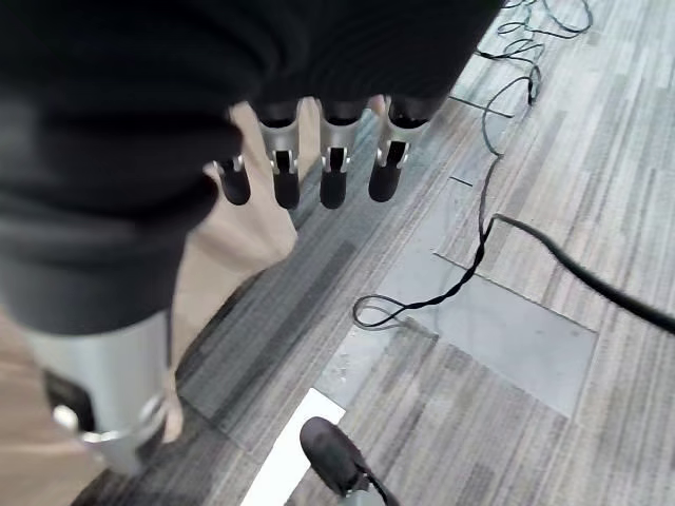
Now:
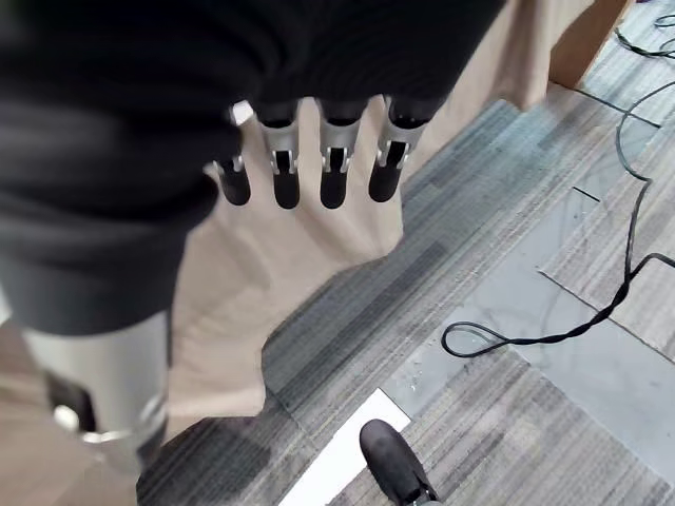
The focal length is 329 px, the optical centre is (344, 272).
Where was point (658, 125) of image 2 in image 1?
moved
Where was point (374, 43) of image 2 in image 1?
on the gripper
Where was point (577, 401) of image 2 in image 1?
on the gripper
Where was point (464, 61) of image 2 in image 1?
on the gripper
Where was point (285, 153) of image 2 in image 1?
on the gripper
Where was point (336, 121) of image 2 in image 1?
on the gripper
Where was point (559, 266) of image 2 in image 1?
on the gripper
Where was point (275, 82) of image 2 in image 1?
on the gripper
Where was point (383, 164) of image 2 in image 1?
on the gripper
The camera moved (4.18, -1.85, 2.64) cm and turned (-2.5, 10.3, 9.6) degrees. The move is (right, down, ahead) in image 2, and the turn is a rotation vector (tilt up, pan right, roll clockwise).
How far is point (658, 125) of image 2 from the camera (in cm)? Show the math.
In image 1: it moved, so can't triangulate
Depth ~ 4.1 cm
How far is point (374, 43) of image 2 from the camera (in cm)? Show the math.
In image 1: it moves with the camera, so can't triangulate
Depth ~ 5.8 cm
